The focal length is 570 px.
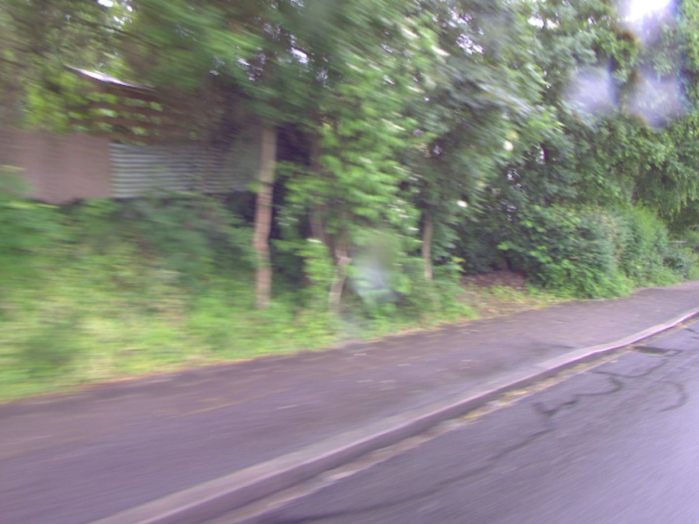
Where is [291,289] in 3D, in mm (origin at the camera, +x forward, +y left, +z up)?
(9255, 960, -428)

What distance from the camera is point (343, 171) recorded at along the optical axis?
24.0 ft

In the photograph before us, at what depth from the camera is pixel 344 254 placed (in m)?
8.23

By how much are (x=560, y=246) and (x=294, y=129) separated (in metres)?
7.35

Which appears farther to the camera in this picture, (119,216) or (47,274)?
(119,216)

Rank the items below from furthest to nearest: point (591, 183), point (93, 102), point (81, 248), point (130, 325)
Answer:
point (591, 183) > point (93, 102) > point (81, 248) > point (130, 325)

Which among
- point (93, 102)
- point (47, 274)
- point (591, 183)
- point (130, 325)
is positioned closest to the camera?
point (130, 325)

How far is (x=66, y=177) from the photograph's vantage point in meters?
8.10

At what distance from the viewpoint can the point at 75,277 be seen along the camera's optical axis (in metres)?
6.98

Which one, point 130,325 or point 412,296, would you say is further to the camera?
point 412,296

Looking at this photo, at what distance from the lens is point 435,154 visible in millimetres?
9759

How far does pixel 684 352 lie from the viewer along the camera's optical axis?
8453 mm

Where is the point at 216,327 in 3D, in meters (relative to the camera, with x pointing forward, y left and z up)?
(6.70, 1.59, -0.75)

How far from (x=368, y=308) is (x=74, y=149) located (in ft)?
16.2

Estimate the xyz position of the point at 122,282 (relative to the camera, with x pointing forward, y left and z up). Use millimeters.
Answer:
(7414, 3050, -273)

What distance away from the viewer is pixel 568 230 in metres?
13.9

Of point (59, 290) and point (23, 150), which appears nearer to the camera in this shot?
point (59, 290)

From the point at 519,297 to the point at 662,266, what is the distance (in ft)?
32.2

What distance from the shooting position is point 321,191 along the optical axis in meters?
7.52

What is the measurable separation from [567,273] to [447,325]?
618 centimetres

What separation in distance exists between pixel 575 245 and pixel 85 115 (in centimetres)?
1103

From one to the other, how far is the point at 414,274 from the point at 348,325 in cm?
191

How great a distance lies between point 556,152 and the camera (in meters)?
13.8
